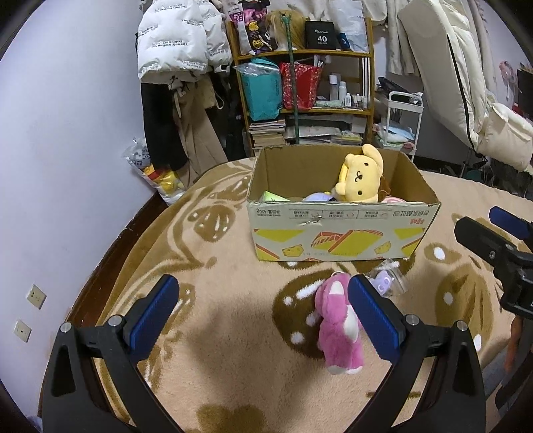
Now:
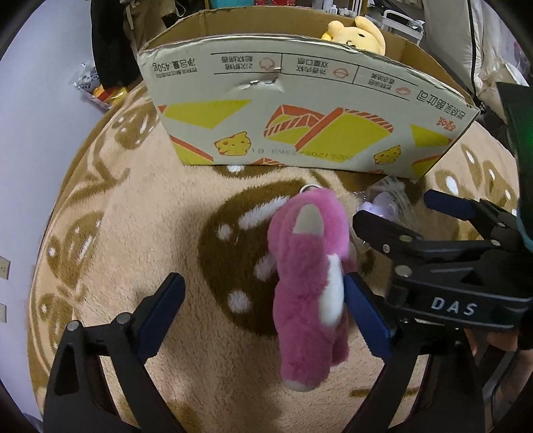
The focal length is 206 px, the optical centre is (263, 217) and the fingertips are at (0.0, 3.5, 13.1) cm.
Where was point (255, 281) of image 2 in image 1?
[306, 326]
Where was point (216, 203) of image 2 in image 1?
[282, 284]
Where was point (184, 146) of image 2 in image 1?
[263, 250]
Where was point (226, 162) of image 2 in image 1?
[286, 259]
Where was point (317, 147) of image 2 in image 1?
[340, 250]
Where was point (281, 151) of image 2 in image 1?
[320, 254]
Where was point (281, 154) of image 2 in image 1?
[320, 255]
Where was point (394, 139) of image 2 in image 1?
[384, 238]
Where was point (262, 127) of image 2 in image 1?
[310, 242]
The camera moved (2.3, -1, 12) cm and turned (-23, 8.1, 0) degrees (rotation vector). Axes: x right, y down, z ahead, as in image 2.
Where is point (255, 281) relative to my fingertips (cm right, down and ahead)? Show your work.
In image 1: (306, 326)
Lens distortion: too large to triangulate
Estimated depth: about 13.8 cm
Right of the camera = (x - centre x) * depth / focal length = (255 - 263) * 13.8 / 206 = -0.5 cm
Down from the camera = (y - centre y) * depth / focal length = (281 - 217) * 13.8 / 206 = 4.3 cm
From the fingertips = (right, down, depth) - fingertips = (-0.5, 4.3, 13.8) - (0.0, 3.5, 13.1) = (-0.5, 0.8, 0.7) cm
Between the fingers? maybe
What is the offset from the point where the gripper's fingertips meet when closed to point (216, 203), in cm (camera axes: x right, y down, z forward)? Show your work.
In image 1: (282, 284)
Lens distortion: small
With the camera's turn undone = (282, 284) rotated by (23, -8.1, 0) degrees = (252, 199)
Disparity in x = 252 - 216 = 36 px
Pixels from centre = 252 - 263 = -11 px
Depth = (focal length * move right - pixels from centre * move ahead) / disparity = (206 * 2.3 - (-11) * 12) / 36 = (473.8 - (-132)) / 36 = 605.8 / 36 = 16.8 cm
Right of the camera = (x - centre x) * depth / focal length = (216 - 263) * 16.8 / 206 = -3.8 cm
Down from the camera = (y - centre y) * depth / focal length = (203 - 217) * 16.8 / 206 = -1.1 cm
From the fingertips = (right, down, depth) - fingertips = (-3.8, -1.1, 16.8) - (0.0, 3.5, 13.1) = (-3.8, -4.6, 3.7) cm
Between the fingers? no
